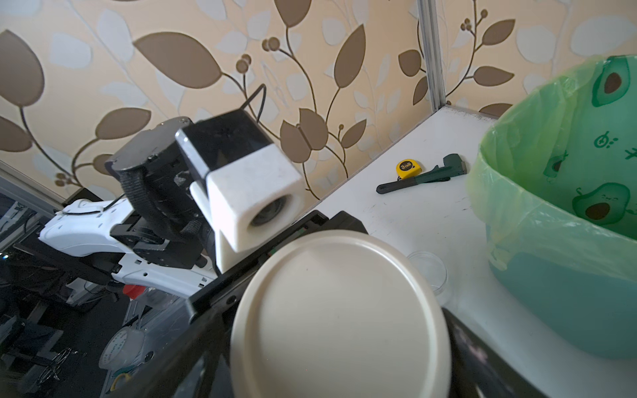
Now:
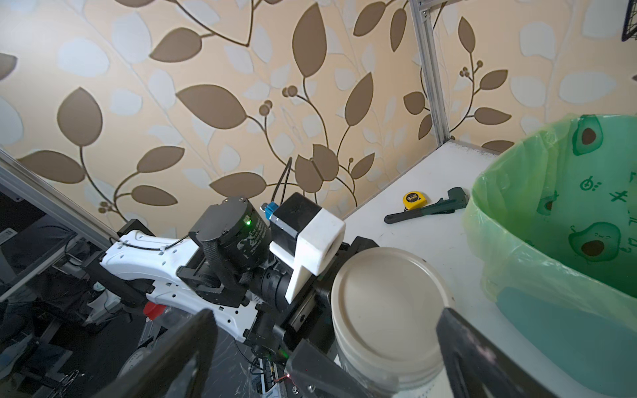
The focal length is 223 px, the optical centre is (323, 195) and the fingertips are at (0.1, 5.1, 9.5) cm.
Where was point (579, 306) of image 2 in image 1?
[605, 271]
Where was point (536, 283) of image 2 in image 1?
[556, 247]
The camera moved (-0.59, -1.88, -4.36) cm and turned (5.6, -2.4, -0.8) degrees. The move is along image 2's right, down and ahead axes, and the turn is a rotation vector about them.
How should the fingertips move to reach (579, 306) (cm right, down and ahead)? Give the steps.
Same point in image 1: (605, 271)
Lens distortion: small
With the camera's turn undone = (605, 271) rotated by (-5.6, 2.4, 0.8) degrees = (642, 306)
Parallax in x = 642 - 579 = 63 px
Pixels from centre = 642 - 323 = 319 px
Depth = (focal length * move right - pixels from centre * move ahead) / parallax = (223 * (-0.59) - 319 * (-4.36)) / 63 = (-131.57 - (-1390.84)) / 63 = 1259.27 / 63 = 20.0 cm
Right of the camera ~ 22.9 cm
Down from the camera ~ 9.4 cm
From the fingertips = (right, down, depth) - fingertips = (22.9, 9.4, 20.0) - (0.1, 5.1, 9.5) = (22.8, 4.3, 10.5) cm
Between the fingers? no
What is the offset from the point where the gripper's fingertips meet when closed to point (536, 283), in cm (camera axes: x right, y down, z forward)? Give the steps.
Same point in image 1: (556, 247)
Lens distortion: small
With the camera's turn undone = (556, 247) rotated by (-5.6, 2.4, 0.8) degrees = (583, 277)
Parallax in x = 583 - 536 = 47 px
Pixels from centre = 583 - 323 = 260 px
Depth = (focal length * move right - pixels from centre * move ahead) / parallax = (223 * (-0.59) - 260 * (-4.36)) / 47 = (-131.57 - (-1133.6)) / 47 = 1002.03 / 47 = 21.3 cm
Right of the camera ~ 20.4 cm
Down from the camera ~ 7.9 cm
From the fingertips = (right, down, depth) - fingertips = (20.4, 7.9, 21.3) - (0.1, 5.1, 9.5) = (20.3, 2.8, 11.8) cm
Between the fingers? no
